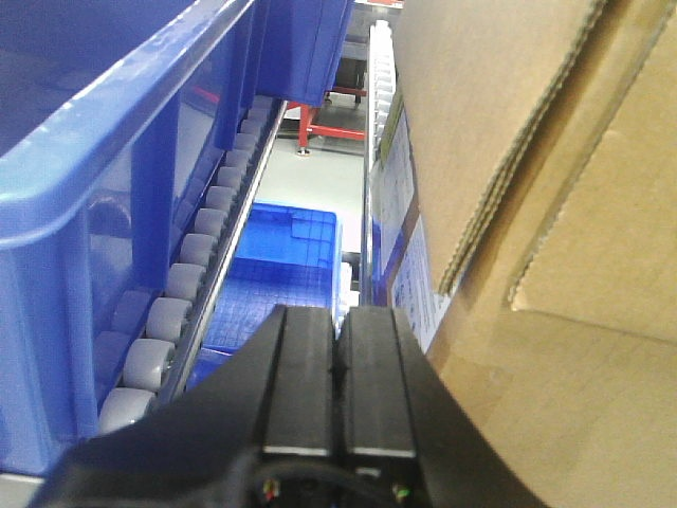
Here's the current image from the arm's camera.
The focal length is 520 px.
Checking the spot at pixel (75, 176) against the spot at pixel (348, 391), the one with less depth is the spot at pixel (348, 391).
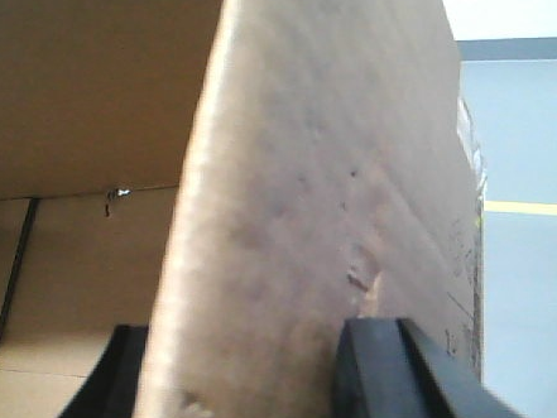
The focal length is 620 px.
Checking the spot at pixel (380, 47) against the spot at pixel (142, 291), the one with less depth is the spot at pixel (380, 47).
